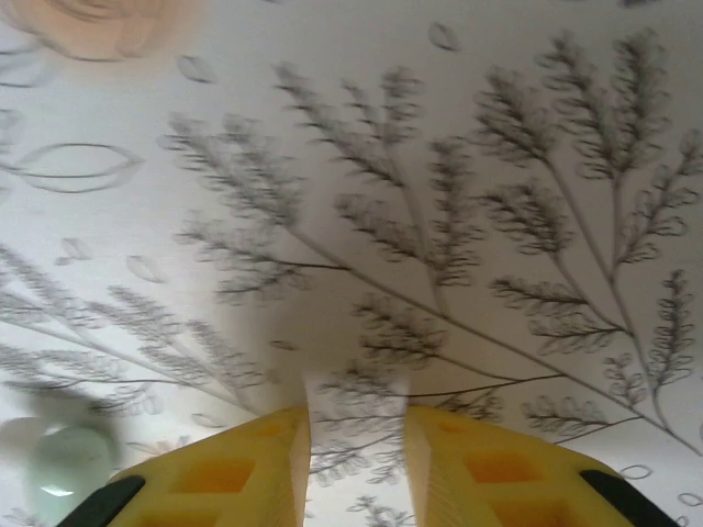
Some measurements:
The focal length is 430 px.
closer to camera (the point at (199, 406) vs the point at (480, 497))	point at (480, 497)
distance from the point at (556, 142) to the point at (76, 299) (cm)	9.1
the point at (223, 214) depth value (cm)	7.5
